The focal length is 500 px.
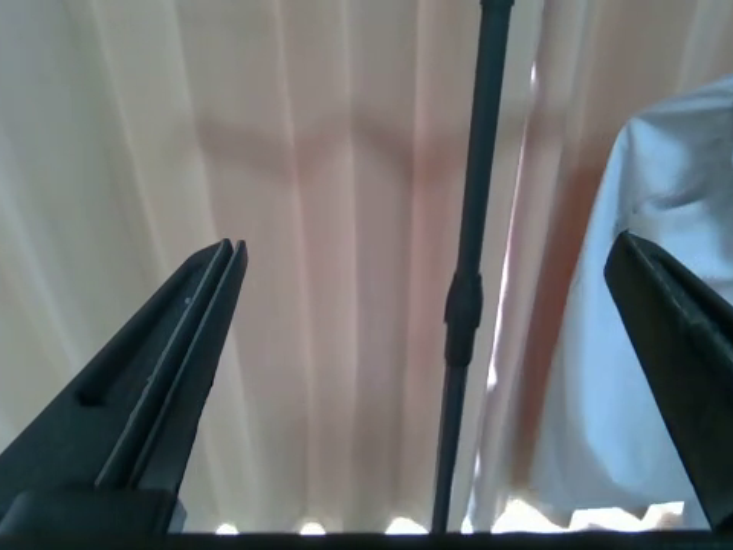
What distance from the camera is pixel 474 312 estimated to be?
44.4 centimetres

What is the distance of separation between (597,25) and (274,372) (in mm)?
654

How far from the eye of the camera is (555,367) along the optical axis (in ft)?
2.133

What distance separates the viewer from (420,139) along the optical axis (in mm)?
658

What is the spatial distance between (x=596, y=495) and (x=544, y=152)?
0.479m

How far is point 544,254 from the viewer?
69.5 centimetres

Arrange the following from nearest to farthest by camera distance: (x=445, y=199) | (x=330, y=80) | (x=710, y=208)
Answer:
(x=710, y=208) < (x=330, y=80) < (x=445, y=199)

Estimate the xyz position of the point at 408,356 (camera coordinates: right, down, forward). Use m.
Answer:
(0.074, 0.141, 0.863)

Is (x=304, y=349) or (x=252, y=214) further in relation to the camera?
(x=304, y=349)

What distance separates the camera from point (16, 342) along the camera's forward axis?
2.406 ft

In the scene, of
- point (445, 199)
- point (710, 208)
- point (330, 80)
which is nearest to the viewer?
point (710, 208)

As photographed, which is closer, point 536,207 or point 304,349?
point 536,207

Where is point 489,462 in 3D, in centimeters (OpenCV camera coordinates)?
(23.4, 35.5, 93.0)

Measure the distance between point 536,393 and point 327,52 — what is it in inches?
24.40

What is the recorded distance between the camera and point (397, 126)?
63.6cm

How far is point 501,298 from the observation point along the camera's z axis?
749 mm

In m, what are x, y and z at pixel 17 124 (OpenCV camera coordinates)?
(-0.390, -0.169, 0.570)

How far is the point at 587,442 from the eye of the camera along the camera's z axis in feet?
2.069

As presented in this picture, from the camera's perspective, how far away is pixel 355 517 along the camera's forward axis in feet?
3.320

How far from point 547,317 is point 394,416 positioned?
35.0cm

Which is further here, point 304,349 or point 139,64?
point 304,349

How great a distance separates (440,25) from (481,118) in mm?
278

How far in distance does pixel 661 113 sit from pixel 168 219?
58.5 centimetres
